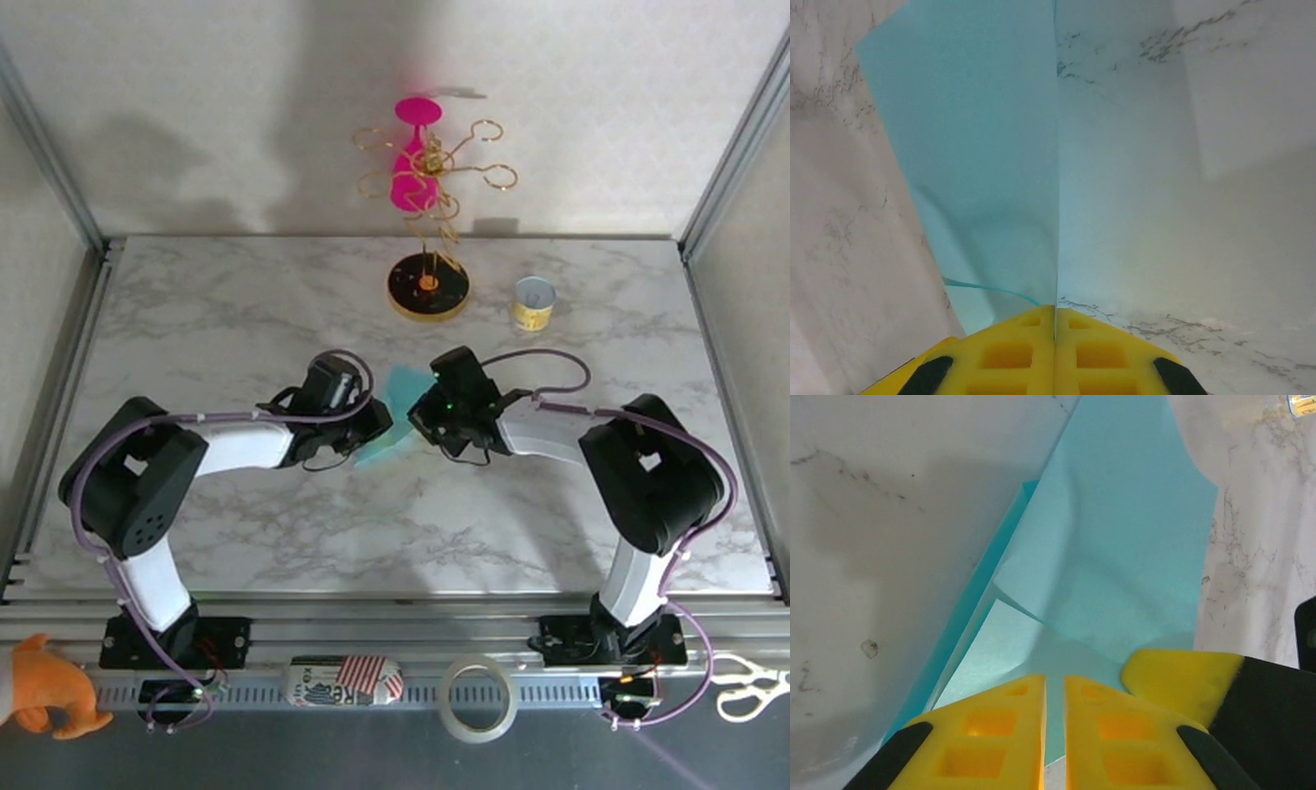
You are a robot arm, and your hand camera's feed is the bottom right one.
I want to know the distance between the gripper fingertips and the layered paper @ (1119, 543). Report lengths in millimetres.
It measures 80 mm.
